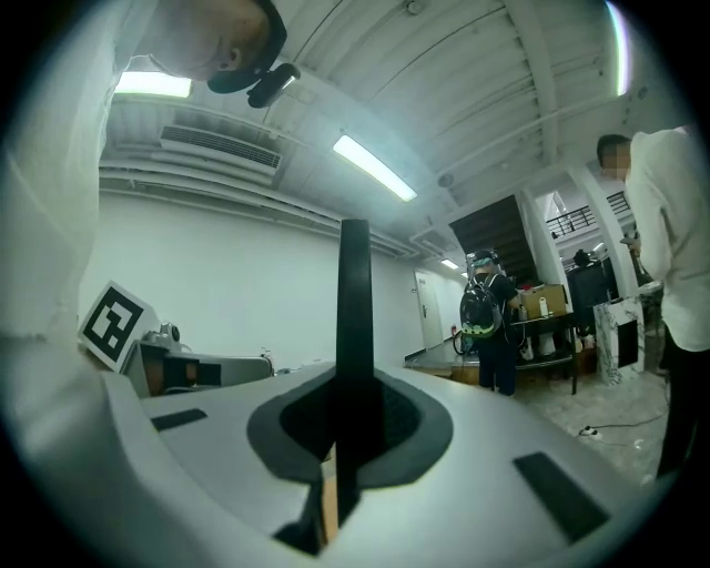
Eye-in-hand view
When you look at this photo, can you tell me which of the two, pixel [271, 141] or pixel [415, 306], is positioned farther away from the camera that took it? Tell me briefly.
It's pixel [415, 306].
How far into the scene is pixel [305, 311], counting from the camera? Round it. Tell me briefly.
The depth is 2.0m.
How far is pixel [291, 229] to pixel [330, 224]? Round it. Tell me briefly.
Roughly 0.5m in a straight line.
